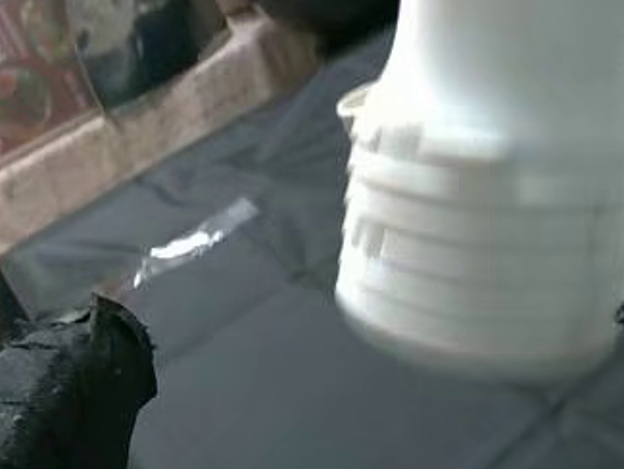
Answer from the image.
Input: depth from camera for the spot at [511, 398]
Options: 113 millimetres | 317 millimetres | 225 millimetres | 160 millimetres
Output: 317 millimetres
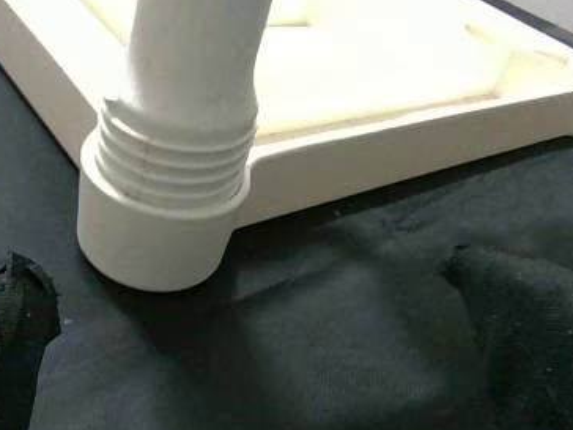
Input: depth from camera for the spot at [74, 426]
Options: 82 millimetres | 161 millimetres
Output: 161 millimetres
